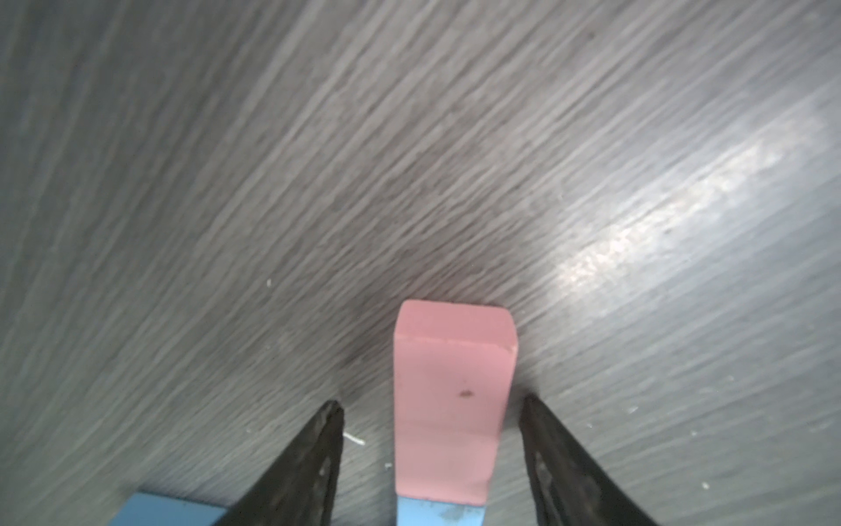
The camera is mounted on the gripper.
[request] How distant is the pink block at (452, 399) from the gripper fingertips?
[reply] About 0.030 m.
